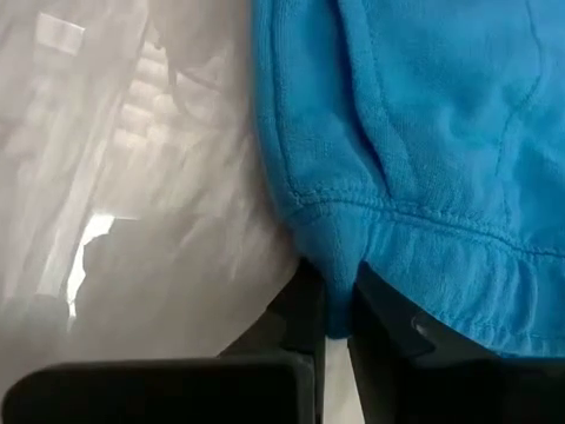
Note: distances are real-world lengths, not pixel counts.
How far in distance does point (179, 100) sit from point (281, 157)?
0.030 meters

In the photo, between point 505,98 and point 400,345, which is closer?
point 400,345

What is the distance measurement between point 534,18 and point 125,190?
15.6 cm

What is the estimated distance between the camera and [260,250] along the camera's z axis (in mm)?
103

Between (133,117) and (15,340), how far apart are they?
0.056m

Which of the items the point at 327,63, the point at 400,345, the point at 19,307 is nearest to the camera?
the point at 400,345

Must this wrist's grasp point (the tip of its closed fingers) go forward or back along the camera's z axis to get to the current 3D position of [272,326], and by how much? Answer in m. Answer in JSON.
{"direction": "back", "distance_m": 0.041}

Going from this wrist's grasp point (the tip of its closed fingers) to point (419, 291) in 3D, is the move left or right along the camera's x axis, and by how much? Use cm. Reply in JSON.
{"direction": "right", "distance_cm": 2.7}

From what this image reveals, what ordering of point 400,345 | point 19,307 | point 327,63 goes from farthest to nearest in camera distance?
point 327,63, point 19,307, point 400,345

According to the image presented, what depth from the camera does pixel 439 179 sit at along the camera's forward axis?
0.119 meters

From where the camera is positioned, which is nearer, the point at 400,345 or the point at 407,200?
the point at 400,345

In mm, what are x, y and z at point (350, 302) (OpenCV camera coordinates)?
(16, 21, 89)

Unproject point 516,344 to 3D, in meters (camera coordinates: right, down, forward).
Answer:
(0.078, 0.044, 0.122)

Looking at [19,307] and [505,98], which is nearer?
[19,307]

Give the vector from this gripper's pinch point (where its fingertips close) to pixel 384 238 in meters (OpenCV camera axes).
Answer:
(0.016, -0.012, 0.005)

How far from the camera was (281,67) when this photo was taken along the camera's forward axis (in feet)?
0.356

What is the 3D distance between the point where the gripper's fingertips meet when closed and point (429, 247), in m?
0.033

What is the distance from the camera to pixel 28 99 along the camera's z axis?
8.4 centimetres

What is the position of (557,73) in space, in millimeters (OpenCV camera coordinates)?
(105, -53, 140)

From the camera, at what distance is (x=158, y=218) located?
9.3cm

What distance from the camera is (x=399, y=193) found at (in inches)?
4.56

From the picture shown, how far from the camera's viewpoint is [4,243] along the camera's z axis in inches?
3.25

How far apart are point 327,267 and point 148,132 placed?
5.5 cm

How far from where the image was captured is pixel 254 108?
0.348 ft

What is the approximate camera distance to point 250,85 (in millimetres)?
106

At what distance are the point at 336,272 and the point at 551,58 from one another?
123 mm
